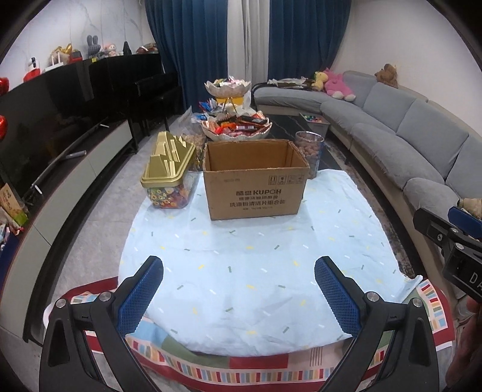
the on-screen vertical direction for getting the light blue cloth at (256, 265) to the open cardboard box at (255, 184) is up
The open cardboard box at (255, 184), when compared with the gold-lidded candy tub at (169, 175) in the photo, sits on the right.
The translation of the light blue cloth at (256, 265) that puts it where the gold-lidded candy tub at (169, 175) is, in camera coordinates, is 8.5 inches to the left, 8.1 inches up and 2.5 inches forward.
